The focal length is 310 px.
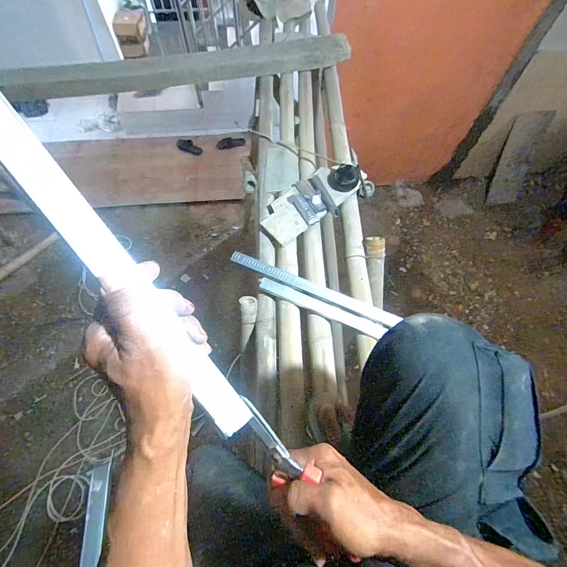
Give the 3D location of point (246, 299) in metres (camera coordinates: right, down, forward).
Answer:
(-0.091, 0.038, 0.764)

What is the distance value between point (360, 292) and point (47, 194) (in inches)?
26.05

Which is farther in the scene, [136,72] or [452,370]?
[136,72]

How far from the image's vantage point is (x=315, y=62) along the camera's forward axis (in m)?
1.223

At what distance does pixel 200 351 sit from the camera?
269 millimetres

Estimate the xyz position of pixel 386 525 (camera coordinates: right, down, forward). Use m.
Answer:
(0.085, 0.200, 0.258)

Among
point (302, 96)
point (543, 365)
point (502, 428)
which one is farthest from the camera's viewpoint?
point (543, 365)

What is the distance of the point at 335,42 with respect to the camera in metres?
1.174

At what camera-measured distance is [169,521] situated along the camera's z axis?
235mm

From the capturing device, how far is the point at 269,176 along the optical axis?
0.959 metres

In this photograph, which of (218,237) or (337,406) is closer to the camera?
(337,406)

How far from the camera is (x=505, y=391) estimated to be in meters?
0.311

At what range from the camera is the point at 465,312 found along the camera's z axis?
97.42 inches

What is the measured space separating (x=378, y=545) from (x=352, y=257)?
656 millimetres

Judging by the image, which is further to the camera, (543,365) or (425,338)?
(543,365)

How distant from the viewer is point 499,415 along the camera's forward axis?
1.009 feet

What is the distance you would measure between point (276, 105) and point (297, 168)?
0.347 m

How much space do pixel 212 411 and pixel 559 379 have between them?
2.613 metres

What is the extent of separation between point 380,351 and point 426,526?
0.530 ft

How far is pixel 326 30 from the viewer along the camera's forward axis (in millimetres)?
1424

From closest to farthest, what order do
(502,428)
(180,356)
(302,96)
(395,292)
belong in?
(180,356) → (502,428) → (302,96) → (395,292)

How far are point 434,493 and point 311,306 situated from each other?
1.551 feet

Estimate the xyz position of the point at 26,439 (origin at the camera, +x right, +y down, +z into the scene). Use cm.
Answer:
(-169.7, 103.0, 205.3)
